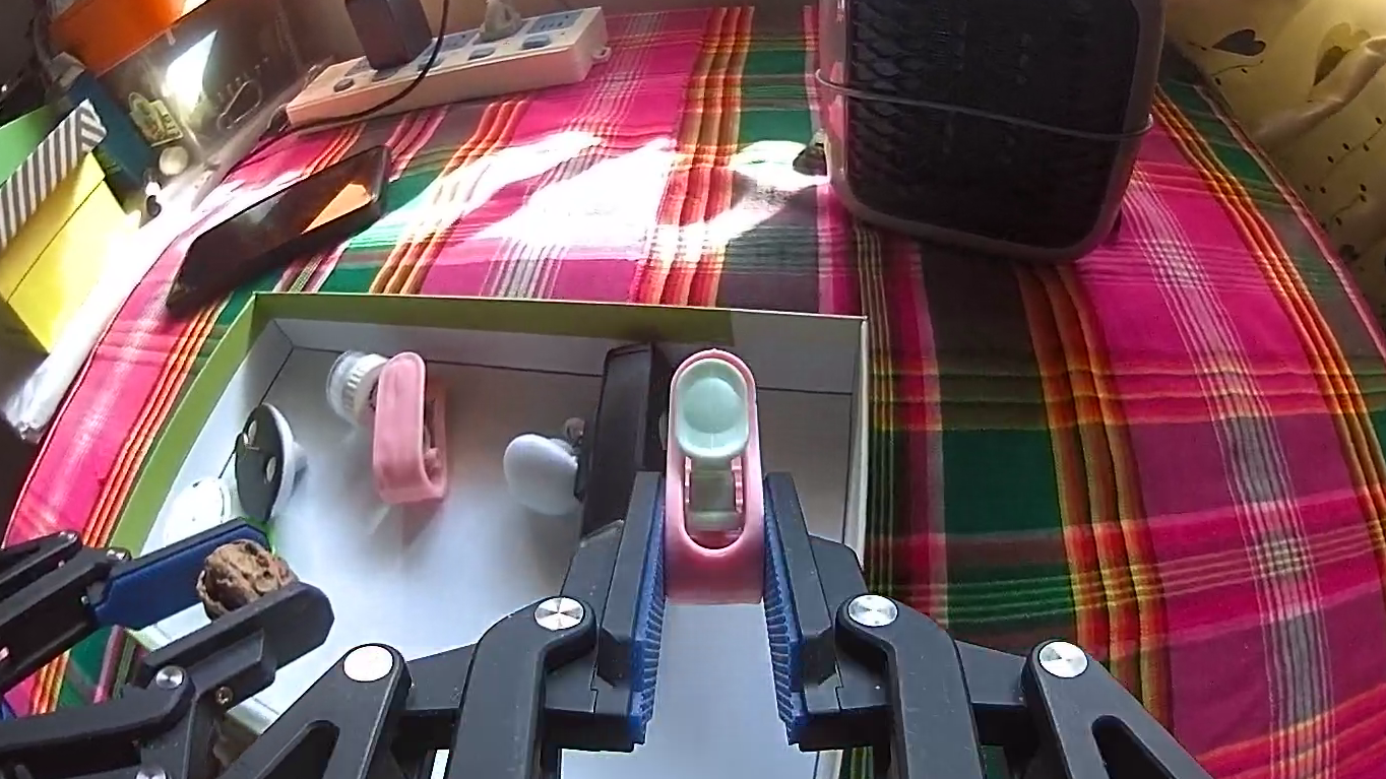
**Question:** Size comparison in the real world: which is bigger, the white ball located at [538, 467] or the small heater?
**Answer:** The small heater.

**Question:** In the wrist camera image, does the pink clip-like gadget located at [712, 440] need to be moved right or left to be at the small heater?
**Answer:** Right.

**Question:** Which side of the image would the white ball move toward on its way to the small heater, the left or the right?
**Answer:** Right.

**Question:** Fingers open to 3 cm. Is the pink clip-like gadget narrow enough for them? Yes or no?
**Answer:** Yes.

**Question:** On screen, relative to the small heater, is the white ball up or down?
**Answer:** Down.

**Question:** For the pink clip-like gadget to reach the small heater, which vertical direction in the image does it need to move?
**Answer:** Up.

